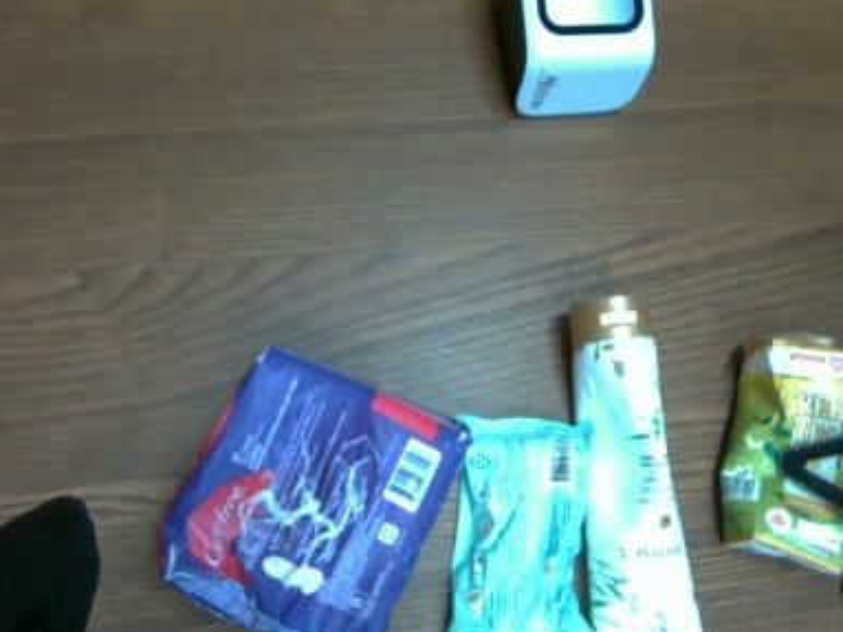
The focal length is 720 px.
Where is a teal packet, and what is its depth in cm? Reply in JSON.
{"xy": [516, 613], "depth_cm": 37.8}
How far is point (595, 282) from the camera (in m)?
0.474
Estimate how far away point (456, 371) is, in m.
0.440
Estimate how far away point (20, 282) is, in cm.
41.0
